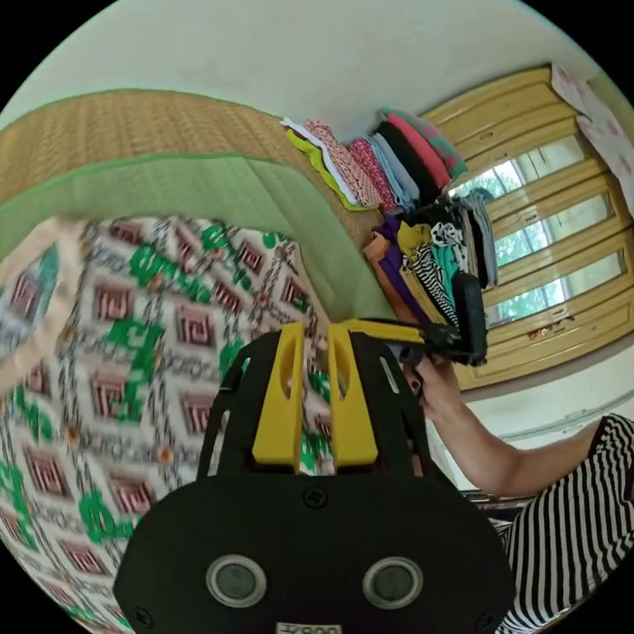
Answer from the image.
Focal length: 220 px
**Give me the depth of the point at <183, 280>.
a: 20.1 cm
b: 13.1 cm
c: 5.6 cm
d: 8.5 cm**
a: 20.1 cm

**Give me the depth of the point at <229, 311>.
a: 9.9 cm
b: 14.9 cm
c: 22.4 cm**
c: 22.4 cm

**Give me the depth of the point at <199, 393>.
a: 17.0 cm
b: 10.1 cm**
a: 17.0 cm

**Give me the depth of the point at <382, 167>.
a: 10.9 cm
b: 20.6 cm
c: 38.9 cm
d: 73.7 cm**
d: 73.7 cm

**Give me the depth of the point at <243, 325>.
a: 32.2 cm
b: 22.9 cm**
b: 22.9 cm

